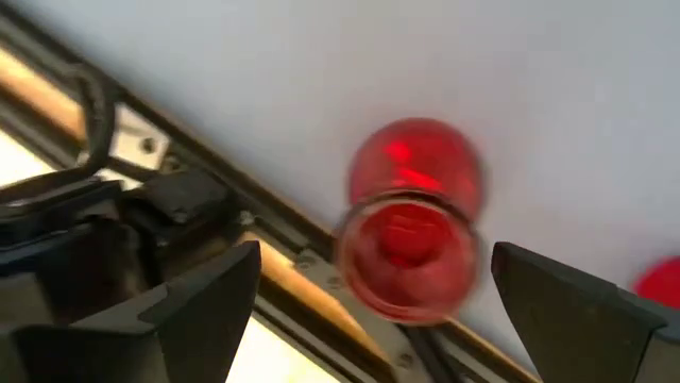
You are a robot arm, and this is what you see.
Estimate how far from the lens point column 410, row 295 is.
about 107 millimeters

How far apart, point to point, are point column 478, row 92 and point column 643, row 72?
about 71 millimeters

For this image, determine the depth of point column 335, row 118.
about 194 millimeters

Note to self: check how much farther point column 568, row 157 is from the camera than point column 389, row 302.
about 67 millimeters

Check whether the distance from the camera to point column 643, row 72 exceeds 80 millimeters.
yep

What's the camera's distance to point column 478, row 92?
about 174 millimeters

